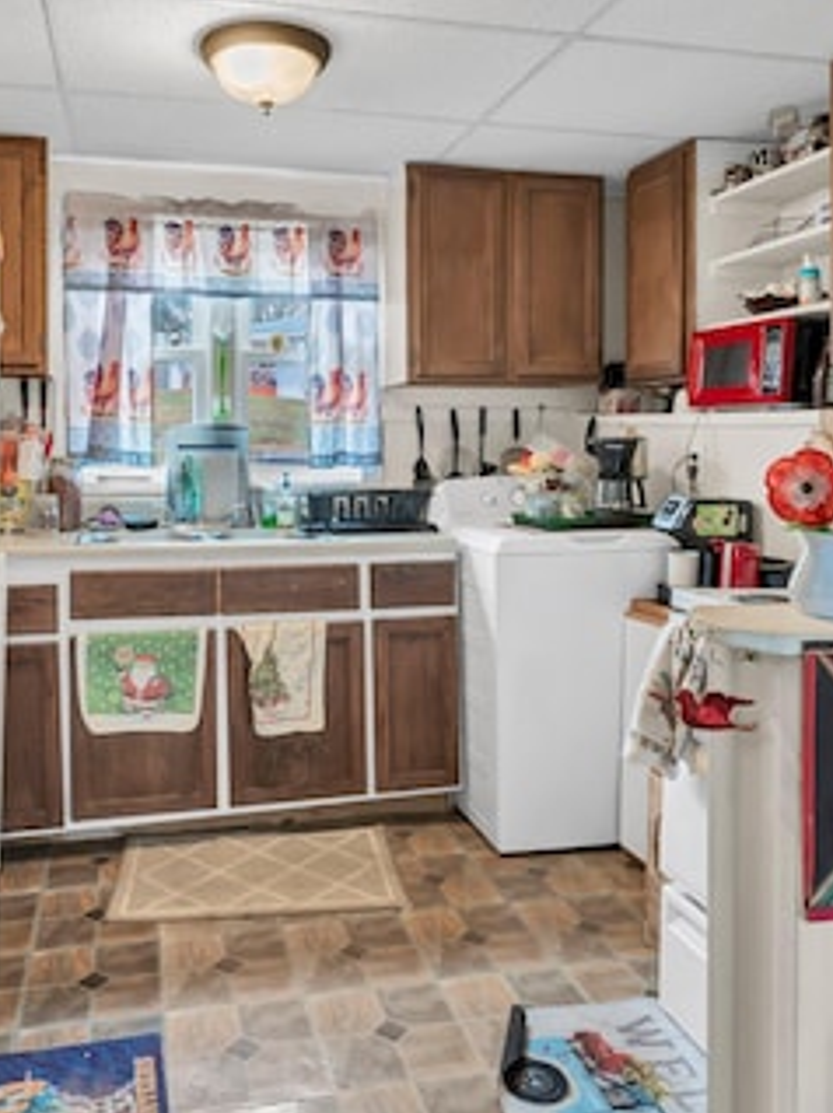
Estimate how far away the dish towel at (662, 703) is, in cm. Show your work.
Edges: (687, 617), (652, 769)
Actual span ~ 32.7 cm
Span in the image = sqrt((687 - 652)**2 + (769 - 617)**2) = 156 px
Focal length ~ 890 px
Depth = focal length * actual span / span in the image = 890 * 32.7 / 156 = 186.6 cm
